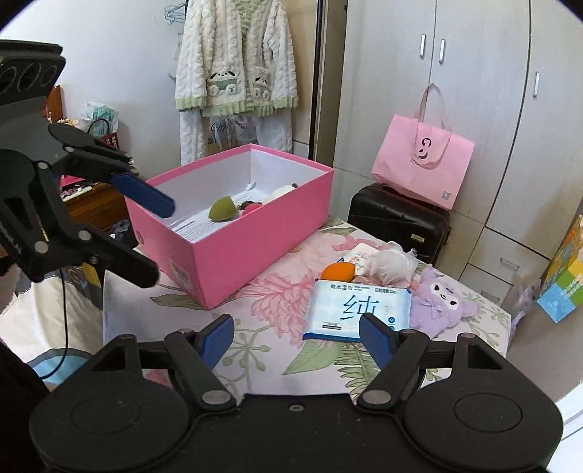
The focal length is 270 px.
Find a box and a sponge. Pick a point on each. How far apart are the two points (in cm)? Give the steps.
Box: pixel (213, 260), depth ~ 29.9 cm
Sponge: pixel (339, 271), depth ~ 35.2 cm
Difference across the image ~ 15.0 cm
Depth difference = 35.2 - 29.9 = 5.3 cm
Total distance = sqrt(difference across the image**2 + depth difference**2) = sqrt(15.0**2 + 5.3**2) = 15.9 cm
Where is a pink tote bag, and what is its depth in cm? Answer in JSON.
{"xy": [422, 160], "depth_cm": 79.8}
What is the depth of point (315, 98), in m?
0.804
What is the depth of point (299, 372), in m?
0.280
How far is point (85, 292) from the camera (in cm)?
77.8
